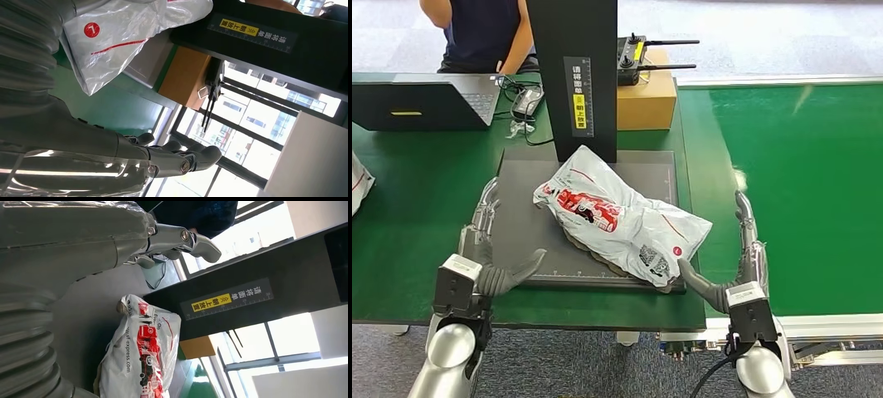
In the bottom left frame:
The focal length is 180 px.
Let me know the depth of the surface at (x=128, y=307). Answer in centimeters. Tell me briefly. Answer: The surface at (x=128, y=307) lies at roughly 29.2 cm from the camera.
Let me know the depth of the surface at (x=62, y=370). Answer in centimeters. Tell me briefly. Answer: The surface at (x=62, y=370) lies at roughly 24.1 cm from the camera.
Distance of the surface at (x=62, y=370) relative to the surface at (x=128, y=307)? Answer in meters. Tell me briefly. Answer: The straight-line distance between the surface at (x=128, y=307) and the surface at (x=62, y=370) is 0.126 m.
